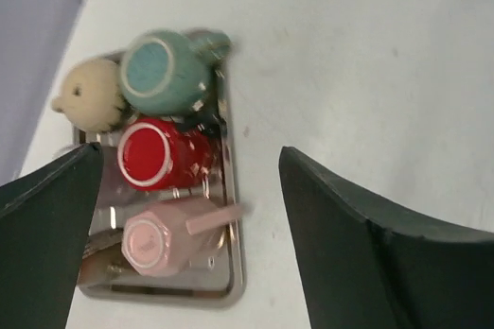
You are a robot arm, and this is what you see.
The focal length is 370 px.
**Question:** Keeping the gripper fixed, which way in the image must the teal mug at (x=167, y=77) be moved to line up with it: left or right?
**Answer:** Right.

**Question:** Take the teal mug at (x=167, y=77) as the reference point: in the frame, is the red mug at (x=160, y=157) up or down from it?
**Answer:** Down.

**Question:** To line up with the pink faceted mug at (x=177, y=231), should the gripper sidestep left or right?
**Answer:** Left.

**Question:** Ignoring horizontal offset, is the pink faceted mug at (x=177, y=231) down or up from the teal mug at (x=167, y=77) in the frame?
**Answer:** Down.

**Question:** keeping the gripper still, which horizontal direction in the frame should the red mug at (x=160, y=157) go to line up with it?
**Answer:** Right.

